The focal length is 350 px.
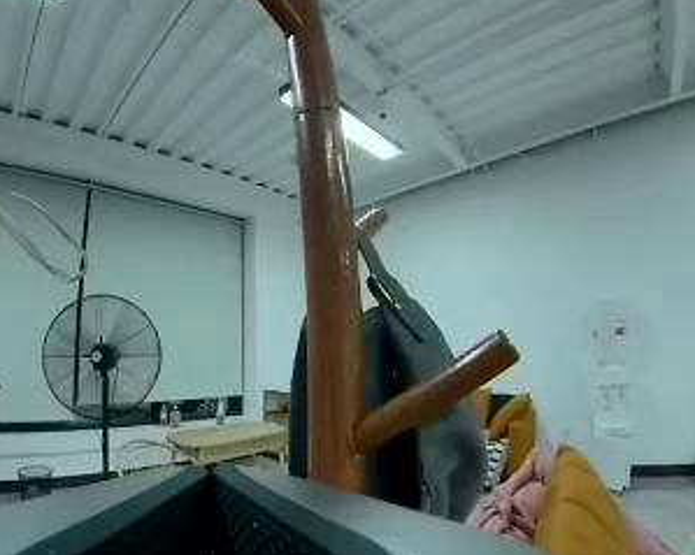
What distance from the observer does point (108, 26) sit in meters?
1.404

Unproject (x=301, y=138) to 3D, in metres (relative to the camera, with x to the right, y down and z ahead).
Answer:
(-0.026, -0.091, 0.221)

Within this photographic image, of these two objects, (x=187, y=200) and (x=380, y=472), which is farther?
(x=187, y=200)

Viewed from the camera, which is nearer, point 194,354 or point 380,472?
point 380,472

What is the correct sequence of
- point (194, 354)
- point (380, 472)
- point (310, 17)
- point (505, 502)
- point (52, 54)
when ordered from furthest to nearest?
point (194, 354) > point (52, 54) > point (505, 502) > point (310, 17) > point (380, 472)

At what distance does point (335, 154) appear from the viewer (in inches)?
8.66

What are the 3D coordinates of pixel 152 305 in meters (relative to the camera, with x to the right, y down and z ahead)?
(-1.647, 0.234, 2.659)

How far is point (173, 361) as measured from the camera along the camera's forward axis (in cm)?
272.1

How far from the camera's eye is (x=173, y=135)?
252.6 cm

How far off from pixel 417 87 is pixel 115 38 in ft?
6.551

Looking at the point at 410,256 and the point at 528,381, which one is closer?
the point at 528,381

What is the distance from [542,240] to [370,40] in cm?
201.1

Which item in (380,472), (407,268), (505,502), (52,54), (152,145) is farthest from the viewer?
(407,268)

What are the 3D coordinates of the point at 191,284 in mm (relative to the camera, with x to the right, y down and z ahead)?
(-1423, 56, 3018)

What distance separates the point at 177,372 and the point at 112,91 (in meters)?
2.356

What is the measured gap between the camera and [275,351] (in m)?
3.448

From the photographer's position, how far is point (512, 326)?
9.763 ft

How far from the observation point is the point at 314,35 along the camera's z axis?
23.8 centimetres

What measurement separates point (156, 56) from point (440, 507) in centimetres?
243.8

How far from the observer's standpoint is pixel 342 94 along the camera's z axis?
243.9 centimetres

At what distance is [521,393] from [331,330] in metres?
3.097

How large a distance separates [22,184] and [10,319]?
1122 mm

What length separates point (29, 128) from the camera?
5.916ft
